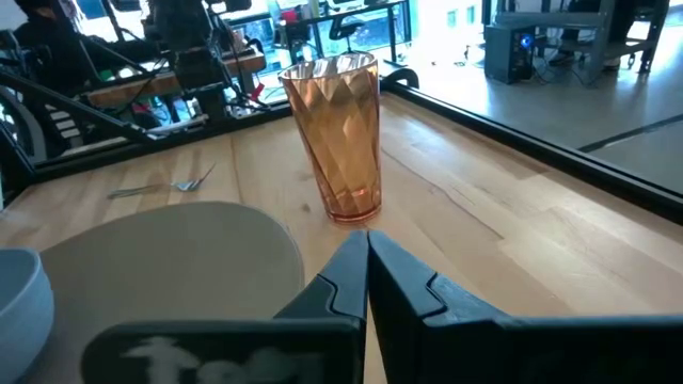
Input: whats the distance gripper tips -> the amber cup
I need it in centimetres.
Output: ~21.2 cm.
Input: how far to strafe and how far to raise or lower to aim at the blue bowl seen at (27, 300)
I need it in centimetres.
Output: 23.1 cm to the left, 10.3 cm down.
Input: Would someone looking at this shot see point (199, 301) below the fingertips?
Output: Yes.
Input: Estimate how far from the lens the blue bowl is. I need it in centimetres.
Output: ~24.3 cm.
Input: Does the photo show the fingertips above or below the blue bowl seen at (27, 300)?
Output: Above.
